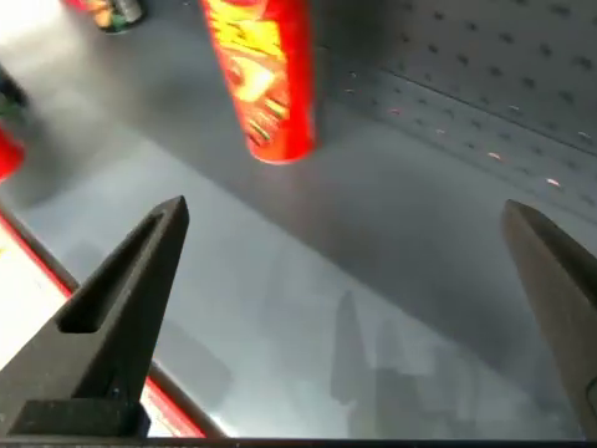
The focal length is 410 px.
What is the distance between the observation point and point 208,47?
501 mm

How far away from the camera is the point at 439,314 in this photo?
11.49 inches

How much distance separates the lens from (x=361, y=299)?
30.5 cm

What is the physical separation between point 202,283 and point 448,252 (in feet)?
0.645

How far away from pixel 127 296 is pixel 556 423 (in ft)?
0.905

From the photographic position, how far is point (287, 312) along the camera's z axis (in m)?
0.306

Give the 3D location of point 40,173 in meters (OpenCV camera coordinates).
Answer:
(-0.250, -0.049, 0.406)

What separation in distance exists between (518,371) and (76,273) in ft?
1.114

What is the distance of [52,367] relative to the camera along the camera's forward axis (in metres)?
0.070

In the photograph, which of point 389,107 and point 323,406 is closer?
point 323,406

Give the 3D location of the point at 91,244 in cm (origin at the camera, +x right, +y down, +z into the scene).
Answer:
(-17.5, 1.7, 35.3)

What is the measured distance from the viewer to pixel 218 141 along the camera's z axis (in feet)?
1.355

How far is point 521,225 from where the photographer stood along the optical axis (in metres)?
0.107

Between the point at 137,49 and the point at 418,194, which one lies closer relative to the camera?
the point at 418,194

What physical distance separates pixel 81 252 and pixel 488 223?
33.9cm

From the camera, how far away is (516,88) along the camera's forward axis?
29.1cm

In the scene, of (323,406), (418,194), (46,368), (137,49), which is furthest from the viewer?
(137,49)

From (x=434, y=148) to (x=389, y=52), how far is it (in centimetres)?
9.7

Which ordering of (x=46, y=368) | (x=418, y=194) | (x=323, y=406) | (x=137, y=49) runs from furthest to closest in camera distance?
(x=137, y=49)
(x=418, y=194)
(x=323, y=406)
(x=46, y=368)

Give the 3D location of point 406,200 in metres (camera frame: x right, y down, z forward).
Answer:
(0.093, -0.020, 0.350)

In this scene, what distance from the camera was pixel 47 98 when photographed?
1.551 ft

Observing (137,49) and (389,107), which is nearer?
(389,107)

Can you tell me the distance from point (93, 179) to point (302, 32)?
0.791ft
